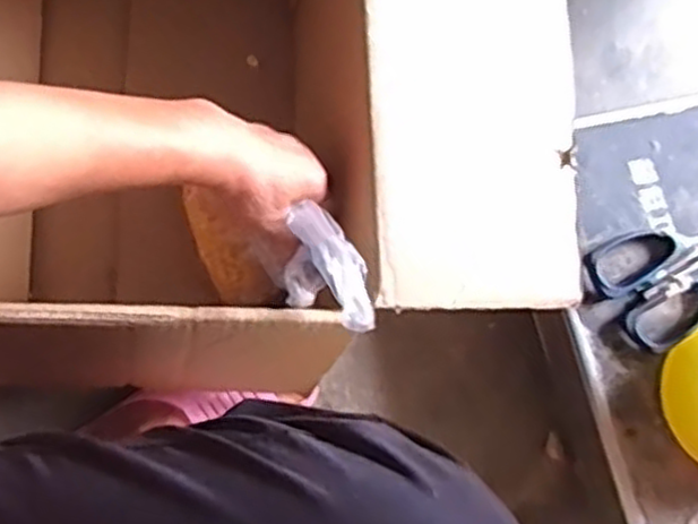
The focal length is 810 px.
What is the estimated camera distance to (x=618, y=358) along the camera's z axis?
647 millimetres

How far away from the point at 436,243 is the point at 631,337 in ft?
0.654

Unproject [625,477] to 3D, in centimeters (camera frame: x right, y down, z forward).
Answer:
(17.9, 14.3, 63.2)

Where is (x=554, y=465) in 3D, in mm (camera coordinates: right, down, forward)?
(153, 158, 719)

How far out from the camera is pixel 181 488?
11.02 inches

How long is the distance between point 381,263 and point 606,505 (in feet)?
1.057

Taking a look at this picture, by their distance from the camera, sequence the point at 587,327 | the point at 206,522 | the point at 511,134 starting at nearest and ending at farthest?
the point at 206,522 → the point at 511,134 → the point at 587,327

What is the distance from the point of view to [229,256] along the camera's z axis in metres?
0.611

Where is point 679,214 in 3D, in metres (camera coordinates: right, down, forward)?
(0.236, -0.040, 0.675)

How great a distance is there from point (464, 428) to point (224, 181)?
1.200 feet

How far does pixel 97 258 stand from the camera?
2.141 feet

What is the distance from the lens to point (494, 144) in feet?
1.838

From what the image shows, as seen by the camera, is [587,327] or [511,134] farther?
[587,327]

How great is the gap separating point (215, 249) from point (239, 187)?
16.1 cm

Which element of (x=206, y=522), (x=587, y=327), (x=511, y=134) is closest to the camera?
(x=206, y=522)

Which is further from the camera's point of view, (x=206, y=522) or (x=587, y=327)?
(x=587, y=327)

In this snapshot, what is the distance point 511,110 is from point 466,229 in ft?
0.301

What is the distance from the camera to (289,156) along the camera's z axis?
49.1 centimetres

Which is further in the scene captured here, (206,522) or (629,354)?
(629,354)

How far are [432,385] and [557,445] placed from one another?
10.3cm

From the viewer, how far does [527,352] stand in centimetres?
73.0

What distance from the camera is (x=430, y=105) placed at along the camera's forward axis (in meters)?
0.539

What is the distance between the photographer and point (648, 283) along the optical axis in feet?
2.142
